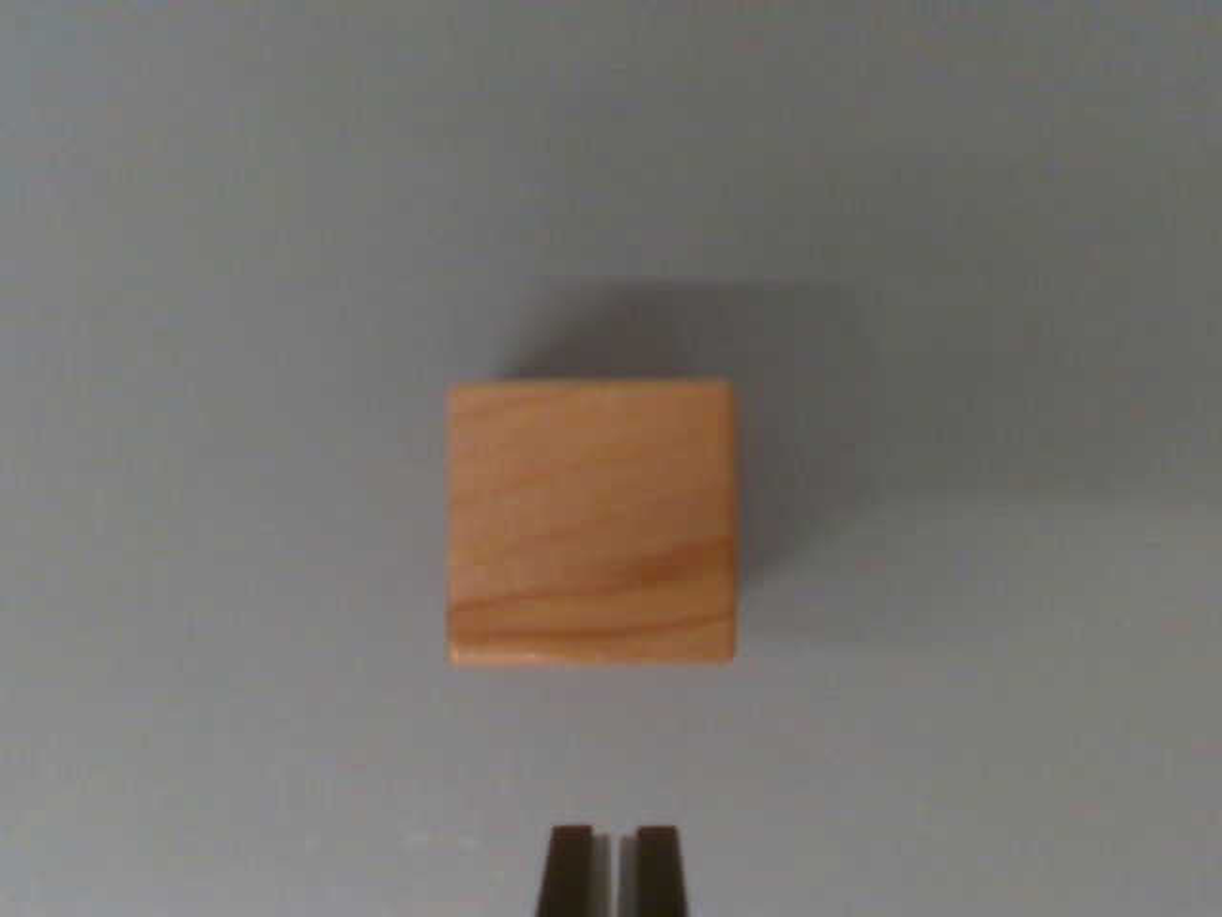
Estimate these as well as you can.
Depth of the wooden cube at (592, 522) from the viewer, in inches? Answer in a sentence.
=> Along the camera's viewing axis, the wooden cube at (592, 522) is 7.0 in out.
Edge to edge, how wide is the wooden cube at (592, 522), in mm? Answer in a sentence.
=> The true width of the wooden cube at (592, 522) is 44 mm.
